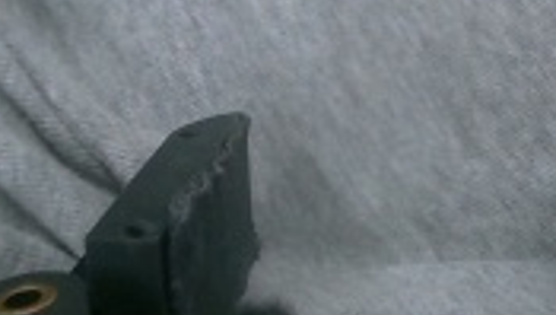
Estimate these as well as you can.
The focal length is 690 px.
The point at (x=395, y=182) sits 10.0 centimetres from the camera.
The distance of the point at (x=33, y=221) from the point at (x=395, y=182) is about 5.1 centimetres.
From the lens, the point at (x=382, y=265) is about 9.6 centimetres away.
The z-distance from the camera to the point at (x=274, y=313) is 9.0 centimetres.
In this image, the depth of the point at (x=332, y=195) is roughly 10.0 centimetres.
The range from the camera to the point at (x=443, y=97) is 10.5 centimetres.
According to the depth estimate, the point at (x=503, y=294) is 8.9 centimetres from the camera.
